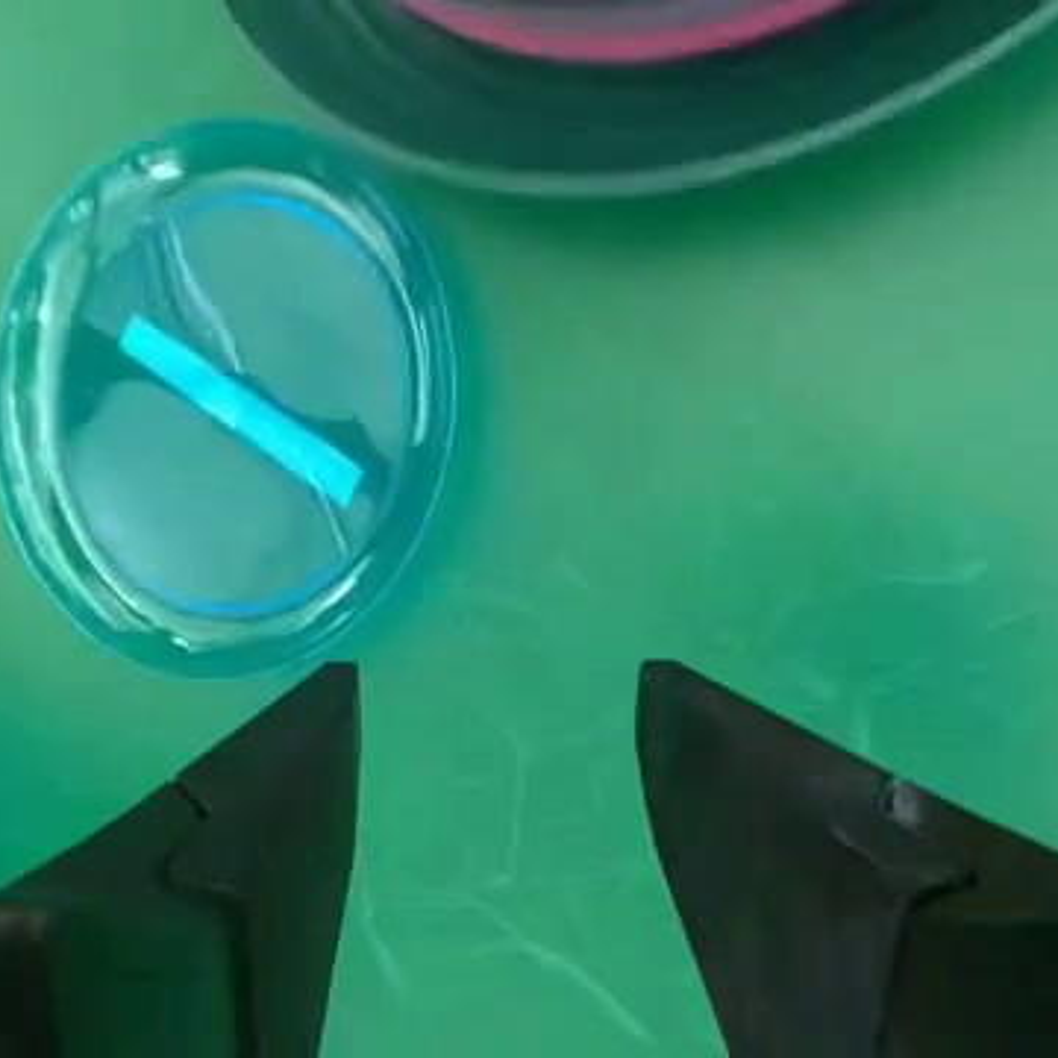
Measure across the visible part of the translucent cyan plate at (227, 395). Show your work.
Actual size ≈ 16.4 cm
Edges: (223, 121), (223, 674)
Apparent size = 674 - 121 = 553 px
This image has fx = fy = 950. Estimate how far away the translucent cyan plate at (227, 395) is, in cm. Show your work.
Distance = focal length * actual size / apparent size = 950 * 16.4 / 553 = 28.2 cm
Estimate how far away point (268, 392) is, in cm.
27.9
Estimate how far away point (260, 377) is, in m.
0.280
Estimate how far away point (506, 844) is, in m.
0.252
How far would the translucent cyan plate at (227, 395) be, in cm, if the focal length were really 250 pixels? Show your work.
Distance = focal length * actual size / apparent size = 250 * 16.4 / 553 = 7.4 cm
